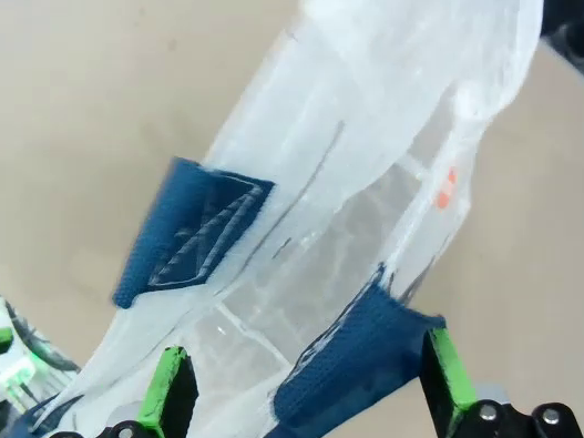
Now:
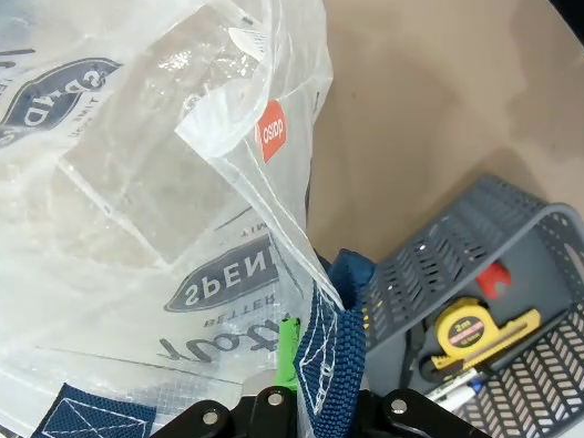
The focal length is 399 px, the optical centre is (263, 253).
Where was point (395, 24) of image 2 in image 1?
[500, 182]
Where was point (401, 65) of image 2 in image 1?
[509, 220]
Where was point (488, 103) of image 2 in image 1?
[581, 236]
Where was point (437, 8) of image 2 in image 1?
[533, 157]
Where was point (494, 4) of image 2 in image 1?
[579, 139]
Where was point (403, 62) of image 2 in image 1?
[511, 217]
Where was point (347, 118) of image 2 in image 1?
[467, 278]
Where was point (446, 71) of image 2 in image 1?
[546, 216]
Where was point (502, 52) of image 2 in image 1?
out of view
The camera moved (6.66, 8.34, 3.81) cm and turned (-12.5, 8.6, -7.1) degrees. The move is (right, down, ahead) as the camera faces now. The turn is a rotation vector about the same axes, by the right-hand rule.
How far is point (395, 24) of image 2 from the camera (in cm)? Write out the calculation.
In image 1: (500, 182)
Lens distortion: too large to triangulate
Depth ≈ 28.7 cm
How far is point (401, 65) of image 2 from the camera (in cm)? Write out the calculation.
In image 1: (509, 220)
Lens distortion: too large to triangulate
Depth ≈ 30.2 cm
